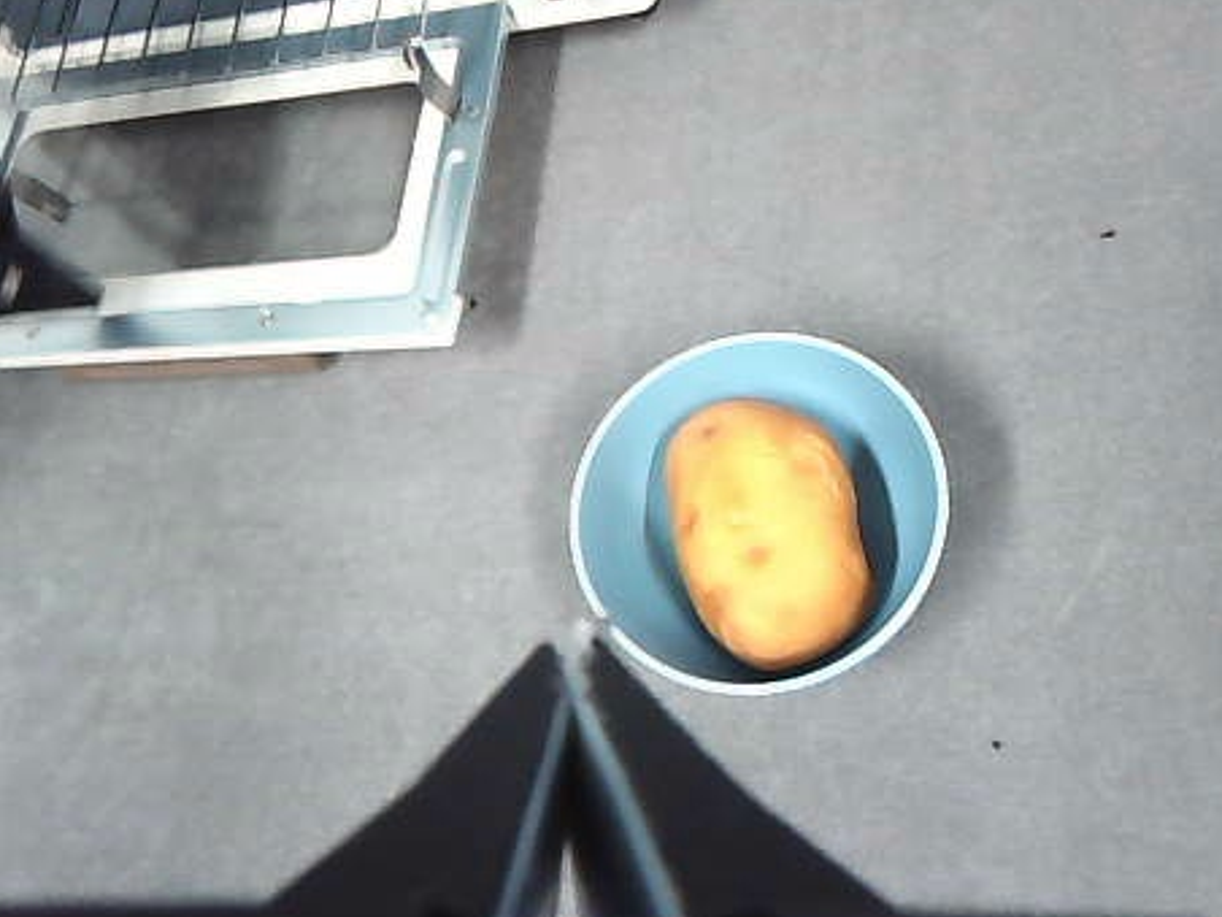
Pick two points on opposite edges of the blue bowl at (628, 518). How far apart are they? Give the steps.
Real span ~ 11.8 cm
Opposite edges: (759, 334), (759, 693)
Span in the image = 693 - 334 = 359 px
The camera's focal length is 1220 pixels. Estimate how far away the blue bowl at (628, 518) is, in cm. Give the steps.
Depth = focal length * real span / span in the image = 1220 * 11.8 / 359 = 40.1 cm
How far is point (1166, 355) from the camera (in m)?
0.414
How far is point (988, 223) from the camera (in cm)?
45.4
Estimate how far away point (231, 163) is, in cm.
59.7
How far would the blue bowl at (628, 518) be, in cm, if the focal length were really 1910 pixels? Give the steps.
Depth = focal length * real span / span in the image = 1910 * 11.8 / 359 = 62.8 cm
